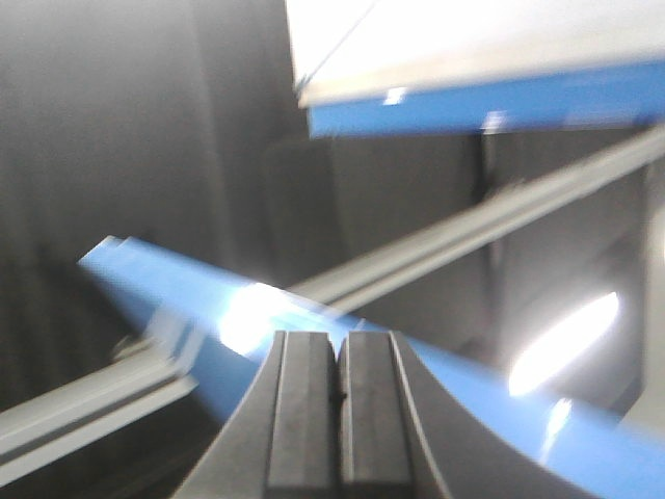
Say the depth of the spot at (410, 408). -> around 82 mm
Looking at this photo, what's the depth of the spot at (249, 113)? -> around 1266 mm
What is the distance between the camera and the spot at (135, 165)? -> around 1115 mm
